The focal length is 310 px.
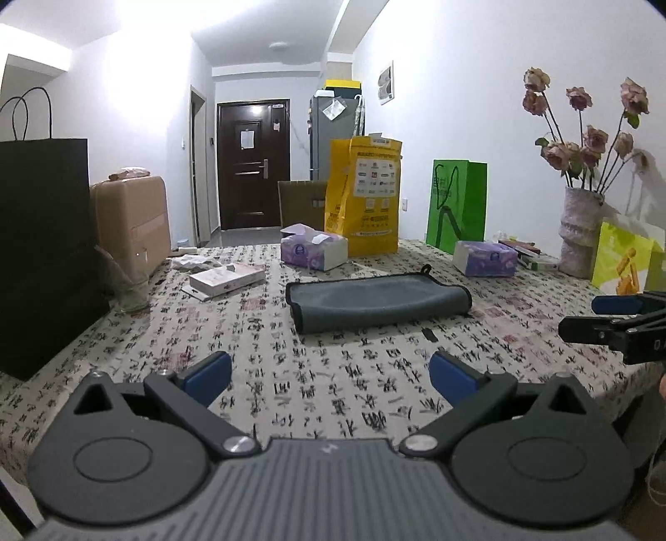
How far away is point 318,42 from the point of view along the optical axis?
3.181 metres

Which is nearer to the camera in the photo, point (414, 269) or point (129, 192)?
point (129, 192)

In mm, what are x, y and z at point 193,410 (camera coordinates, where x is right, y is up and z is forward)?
(-36, -34, 69)

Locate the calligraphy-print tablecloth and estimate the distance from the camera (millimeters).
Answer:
(291,387), 322 millimeters

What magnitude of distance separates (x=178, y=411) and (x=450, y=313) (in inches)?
18.59

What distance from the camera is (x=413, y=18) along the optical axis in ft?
5.067

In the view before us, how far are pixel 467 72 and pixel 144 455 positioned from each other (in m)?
1.689

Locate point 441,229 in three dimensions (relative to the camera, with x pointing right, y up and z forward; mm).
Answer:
(325, 143, 873)

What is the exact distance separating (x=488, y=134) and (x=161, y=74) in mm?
2921

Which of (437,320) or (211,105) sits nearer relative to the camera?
(437,320)

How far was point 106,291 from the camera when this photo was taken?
18.06 inches

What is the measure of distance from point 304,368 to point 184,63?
370.6 centimetres

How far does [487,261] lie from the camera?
63.8 cm

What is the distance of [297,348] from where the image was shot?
0.399 m

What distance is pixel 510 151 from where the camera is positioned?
1018 millimetres

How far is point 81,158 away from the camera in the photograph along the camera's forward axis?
366 mm

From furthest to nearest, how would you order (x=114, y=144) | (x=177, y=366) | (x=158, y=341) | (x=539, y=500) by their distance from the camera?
(x=114, y=144), (x=158, y=341), (x=177, y=366), (x=539, y=500)

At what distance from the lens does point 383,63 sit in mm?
2265
